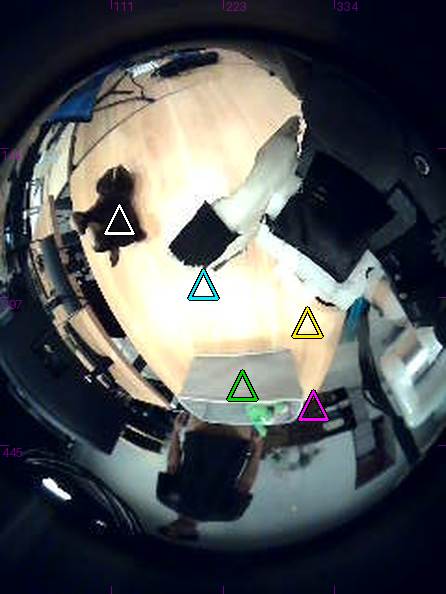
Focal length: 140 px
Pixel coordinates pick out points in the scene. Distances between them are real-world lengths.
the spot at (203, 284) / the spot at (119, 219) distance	23 cm
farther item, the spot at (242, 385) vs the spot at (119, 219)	the spot at (242, 385)
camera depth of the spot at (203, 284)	33 cm
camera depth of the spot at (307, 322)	33 cm
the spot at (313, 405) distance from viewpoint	163 cm
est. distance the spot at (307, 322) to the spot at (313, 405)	248 cm
